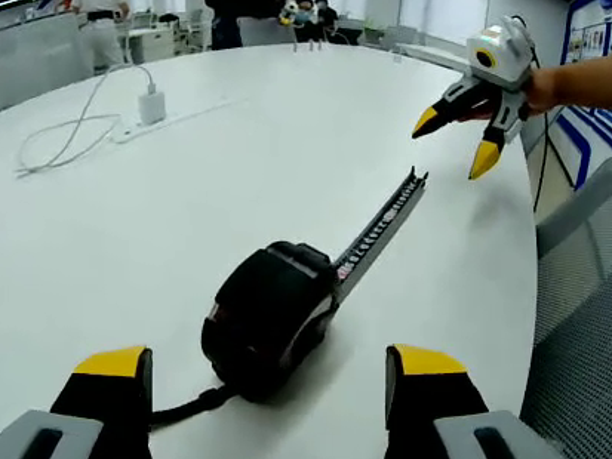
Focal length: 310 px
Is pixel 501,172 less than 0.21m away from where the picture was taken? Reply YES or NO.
NO
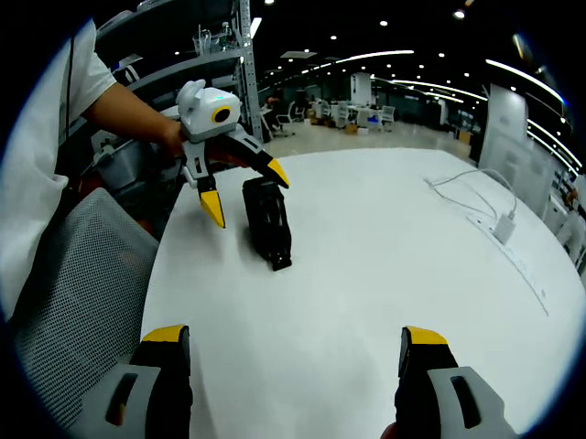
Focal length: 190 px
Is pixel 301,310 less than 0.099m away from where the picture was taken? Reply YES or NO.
NO
